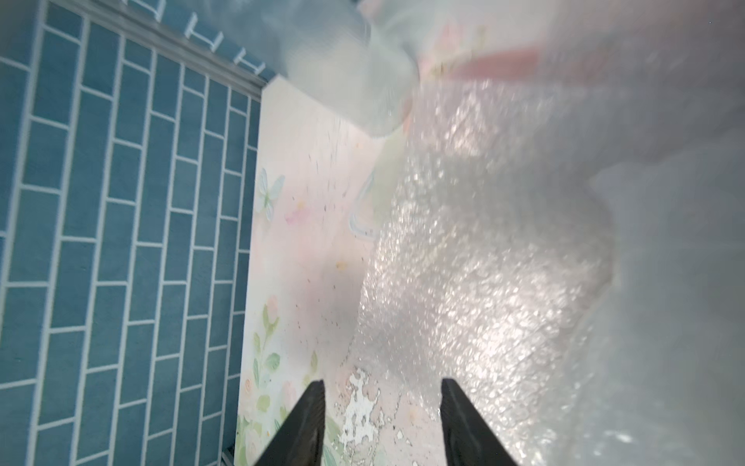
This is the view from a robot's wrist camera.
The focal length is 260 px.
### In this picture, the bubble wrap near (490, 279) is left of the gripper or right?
right

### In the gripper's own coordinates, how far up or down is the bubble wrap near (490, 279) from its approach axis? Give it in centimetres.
down: 3.0

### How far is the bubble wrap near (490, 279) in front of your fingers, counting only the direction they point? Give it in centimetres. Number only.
11.1

